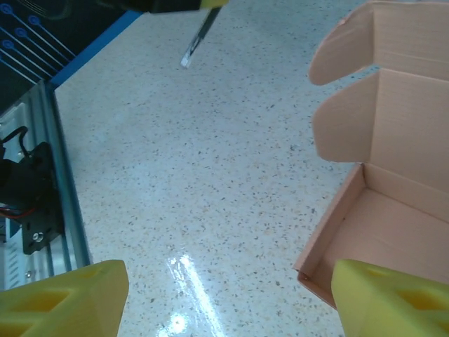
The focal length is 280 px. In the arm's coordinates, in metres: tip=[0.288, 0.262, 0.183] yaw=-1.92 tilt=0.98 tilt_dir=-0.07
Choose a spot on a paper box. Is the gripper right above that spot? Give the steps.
Paper box: pixel (393, 211)
Going straight down, the gripper lands at: (305, 295)
Offset right in the picture ≈ 0.082 m
Offset up in the picture ≈ 0.063 m
Picture right, in the arm's axes = (cos(yaw), sin(yaw)) = (cos(-1.92), sin(-1.92)) = (-0.342, -0.940)
Picture up, in the arm's axes = (-sin(yaw), cos(yaw)) = (0.940, -0.342)
Move = offset right * picture right + offset up * picture up = 0.082 * (-0.342, -0.940) + 0.063 * (0.940, -0.342) = (0.031, -0.099) m
New position = tip + move = (0.288, 0.262) + (0.031, -0.099) = (0.319, 0.163) m
Length of the move = sqrt(0.031^2 + (-0.099)^2) = 0.104 m
Lined up (within 0.02 m)? 0.104 >= 0.02, so no
